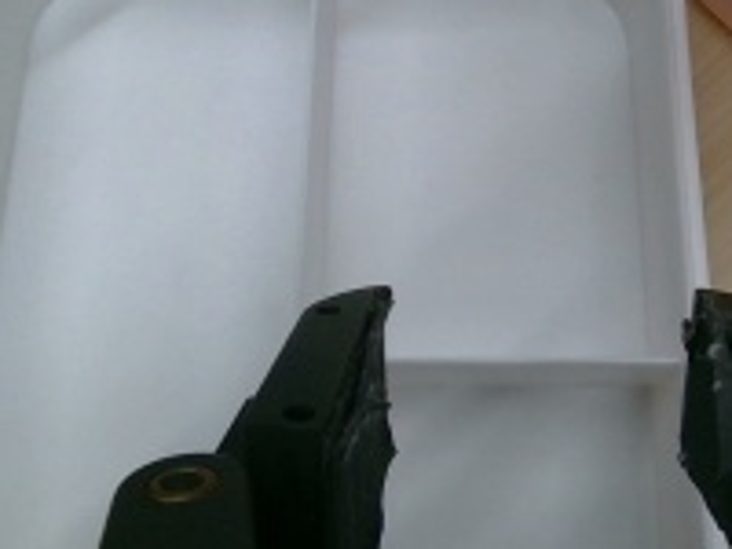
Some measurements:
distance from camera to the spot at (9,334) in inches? 7.5 inches
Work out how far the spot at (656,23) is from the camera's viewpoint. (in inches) 7.0 inches
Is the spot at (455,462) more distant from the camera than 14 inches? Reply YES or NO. NO
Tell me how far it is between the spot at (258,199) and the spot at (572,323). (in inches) 3.1 inches
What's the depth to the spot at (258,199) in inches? 7.6 inches
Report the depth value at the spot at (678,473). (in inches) 6.1 inches
